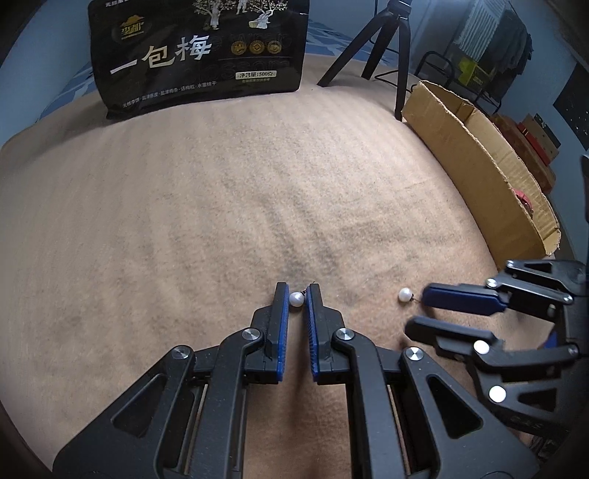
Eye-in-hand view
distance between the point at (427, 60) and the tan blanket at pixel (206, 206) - 2.285 m
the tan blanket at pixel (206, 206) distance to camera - 0.139 m
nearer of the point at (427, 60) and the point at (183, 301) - the point at (183, 301)
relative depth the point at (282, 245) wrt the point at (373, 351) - 0.068 m
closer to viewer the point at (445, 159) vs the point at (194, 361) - the point at (194, 361)
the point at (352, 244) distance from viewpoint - 0.146 m
